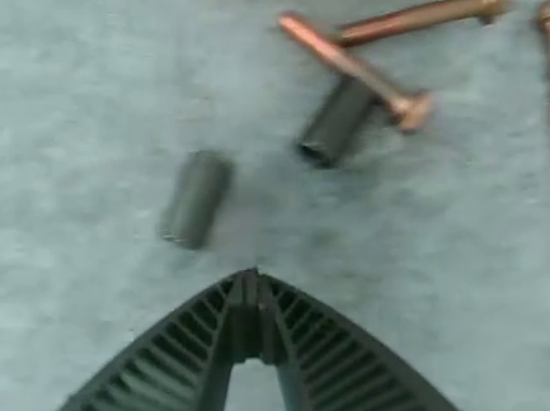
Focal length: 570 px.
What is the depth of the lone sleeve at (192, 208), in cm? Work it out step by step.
Real size: about 3.7 cm
Opposite edges: (178, 245), (216, 151)
Size in pixels = sqrt((216 - 178)^2 + (245 - 151)^2) = 101 px
Distance from the camera = focal length * real size / size in pixels = 570 * 3.7 / 101 = 20.9 cm
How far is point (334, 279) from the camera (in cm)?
22.5
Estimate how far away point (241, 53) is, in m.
0.24
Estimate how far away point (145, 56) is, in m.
0.23
